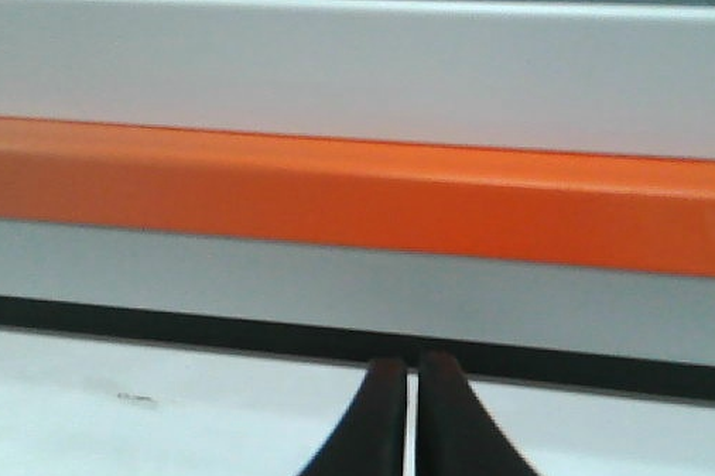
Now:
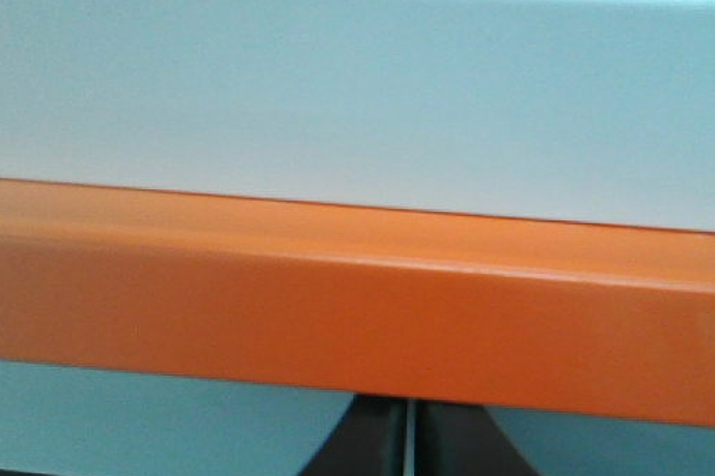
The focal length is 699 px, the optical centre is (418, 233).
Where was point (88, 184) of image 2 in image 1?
[316, 134]
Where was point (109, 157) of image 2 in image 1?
[334, 117]
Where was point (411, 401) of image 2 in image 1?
on the gripper
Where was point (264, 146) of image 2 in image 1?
[435, 108]
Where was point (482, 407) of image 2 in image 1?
on the gripper
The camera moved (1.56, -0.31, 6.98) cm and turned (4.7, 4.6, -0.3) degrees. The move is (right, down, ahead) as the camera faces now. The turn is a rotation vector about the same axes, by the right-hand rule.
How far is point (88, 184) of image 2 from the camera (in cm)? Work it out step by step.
Same point in image 1: (316, 134)
Lens distortion: small
Corrected for the turn = (316, 134) rotated by (-4.7, -4.6, 0.3) degrees = (259, 190)
Disparity in x = 259 - 88 = 171 px
Pixels from centre = 259 - 418 = -159 px
Depth = (focal length * move right - pixels from centre * move ahead) / disparity = (699 * 1.56 - (-159) * 6.98) / 171 = (1090.44 - (-1109.82)) / 171 = 2200.26 / 171 = 12.9 cm
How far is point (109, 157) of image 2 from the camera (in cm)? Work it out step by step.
Same point in image 1: (334, 117)
Lens distortion: small
Corrected for the turn = (334, 117) rotated by (-4.7, -4.6, 0.3) degrees = (278, 174)
Disparity in x = 278 - 109 = 169 px
Pixels from centre = 278 - 418 = -140 px
Depth = (focal length * move right - pixels from centre * move ahead) / disparity = (699 * 1.56 - (-140) * 6.98) / 169 = (1090.44 - (-977.2)) / 169 = 2067.64 / 169 = 12.2 cm
